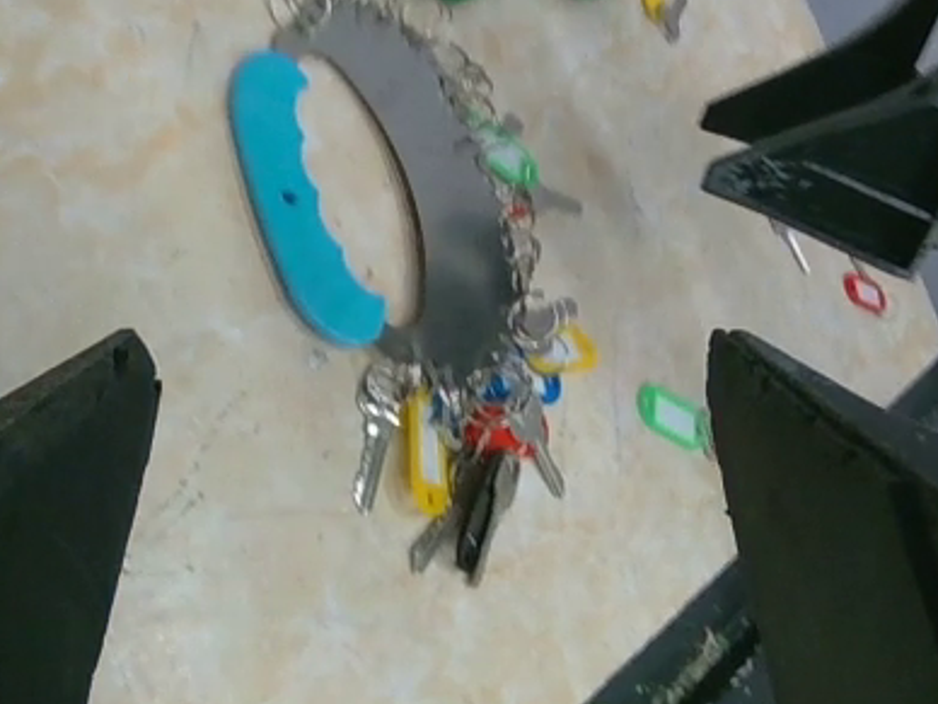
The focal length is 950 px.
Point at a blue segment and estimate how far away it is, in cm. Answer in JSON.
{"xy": [320, 281], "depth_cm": 33.7}
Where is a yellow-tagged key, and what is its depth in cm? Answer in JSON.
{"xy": [426, 451], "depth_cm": 35.0}
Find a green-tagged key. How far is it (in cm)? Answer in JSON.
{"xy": [680, 419], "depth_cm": 46.7}
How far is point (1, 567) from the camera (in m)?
0.097
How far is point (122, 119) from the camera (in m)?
0.312
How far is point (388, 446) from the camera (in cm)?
34.5
